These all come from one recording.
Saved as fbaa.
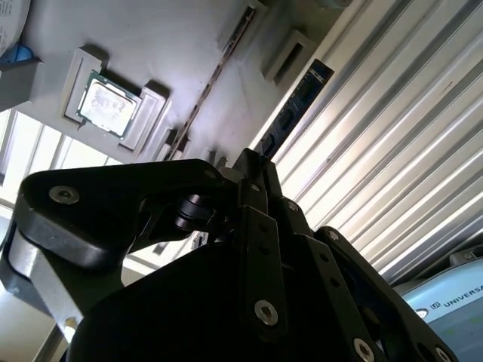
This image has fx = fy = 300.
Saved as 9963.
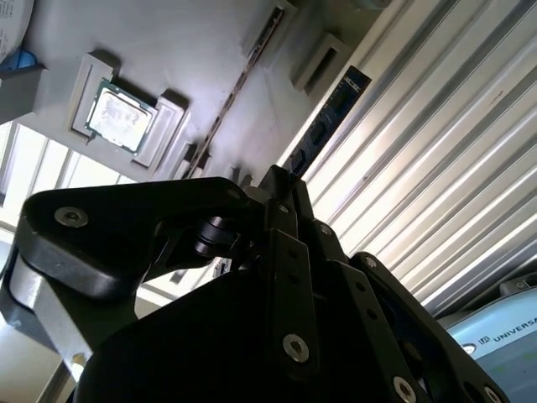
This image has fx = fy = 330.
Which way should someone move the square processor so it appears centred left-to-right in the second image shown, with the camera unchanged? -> right
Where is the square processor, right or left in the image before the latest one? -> left
